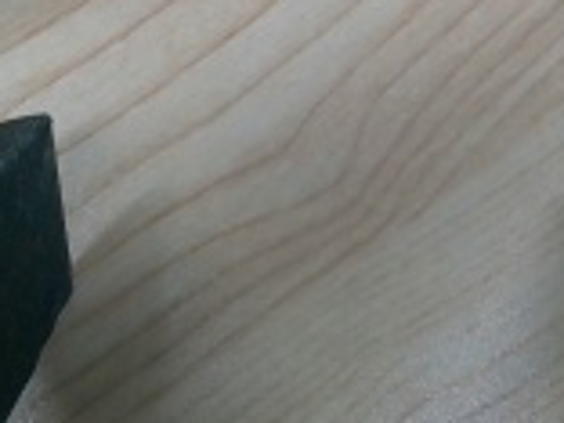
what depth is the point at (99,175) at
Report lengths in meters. 0.110 m
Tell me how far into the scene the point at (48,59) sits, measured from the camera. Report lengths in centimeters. 11.8 cm
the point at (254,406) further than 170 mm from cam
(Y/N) N
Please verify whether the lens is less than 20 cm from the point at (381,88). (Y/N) Y
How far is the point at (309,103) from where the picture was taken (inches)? 4.5 in
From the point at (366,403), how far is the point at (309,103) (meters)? 0.043 m
